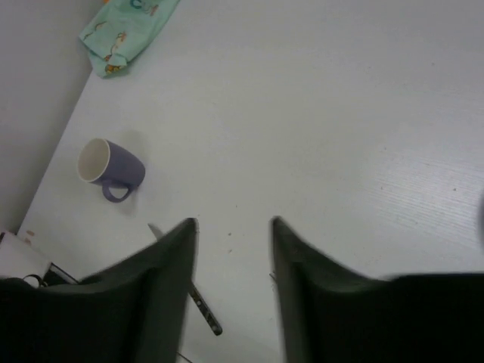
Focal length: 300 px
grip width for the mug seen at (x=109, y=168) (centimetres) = 8.1
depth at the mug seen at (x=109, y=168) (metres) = 0.504
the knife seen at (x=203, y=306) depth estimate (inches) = 18.7
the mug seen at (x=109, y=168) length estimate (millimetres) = 117
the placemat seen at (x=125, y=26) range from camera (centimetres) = 70.1
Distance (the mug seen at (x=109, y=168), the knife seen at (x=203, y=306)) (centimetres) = 27.7
